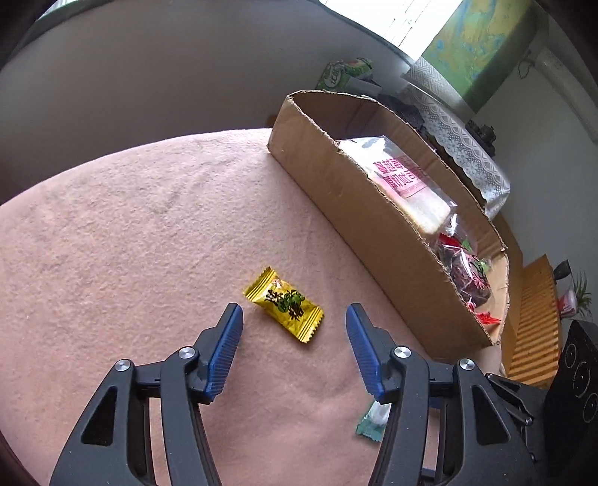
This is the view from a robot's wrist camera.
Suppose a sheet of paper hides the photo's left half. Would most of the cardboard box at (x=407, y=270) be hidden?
No.

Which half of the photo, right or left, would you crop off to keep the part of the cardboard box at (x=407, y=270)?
Left.

